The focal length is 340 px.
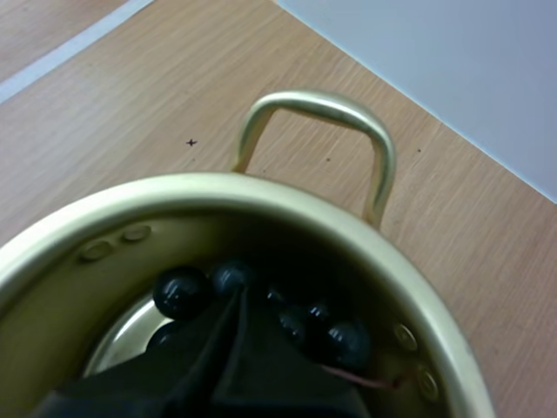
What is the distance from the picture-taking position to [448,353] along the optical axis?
0.094 m

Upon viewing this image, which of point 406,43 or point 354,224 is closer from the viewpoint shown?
point 354,224

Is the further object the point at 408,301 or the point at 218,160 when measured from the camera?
the point at 218,160

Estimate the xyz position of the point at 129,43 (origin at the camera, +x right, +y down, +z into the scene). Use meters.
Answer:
(-0.097, -0.108, 0.214)

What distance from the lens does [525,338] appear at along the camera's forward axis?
17.1 centimetres

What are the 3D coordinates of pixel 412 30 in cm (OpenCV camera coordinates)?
(9.0, -12.5, 22.9)

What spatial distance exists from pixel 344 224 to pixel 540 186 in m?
0.163

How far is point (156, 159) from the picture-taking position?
19.1 centimetres

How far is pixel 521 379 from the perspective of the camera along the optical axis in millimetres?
165

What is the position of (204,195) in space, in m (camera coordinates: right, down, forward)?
(-0.024, -0.005, 0.106)

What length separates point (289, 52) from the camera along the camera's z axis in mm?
218

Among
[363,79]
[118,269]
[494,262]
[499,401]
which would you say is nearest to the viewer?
[118,269]

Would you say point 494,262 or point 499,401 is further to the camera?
point 494,262

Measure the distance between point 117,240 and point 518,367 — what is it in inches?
7.63

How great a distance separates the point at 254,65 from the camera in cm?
21.4

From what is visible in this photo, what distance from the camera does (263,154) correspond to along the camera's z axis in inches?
7.69

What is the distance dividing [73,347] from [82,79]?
0.515 feet

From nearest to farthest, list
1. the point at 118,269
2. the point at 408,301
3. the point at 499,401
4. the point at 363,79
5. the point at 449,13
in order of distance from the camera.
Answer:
the point at 408,301 < the point at 118,269 < the point at 499,401 < the point at 363,79 < the point at 449,13

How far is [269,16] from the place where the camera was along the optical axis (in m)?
0.227

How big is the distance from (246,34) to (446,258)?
0.186m

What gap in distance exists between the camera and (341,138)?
20.1 cm

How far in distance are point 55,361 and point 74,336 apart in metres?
0.010

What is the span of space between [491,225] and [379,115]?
3.56 inches
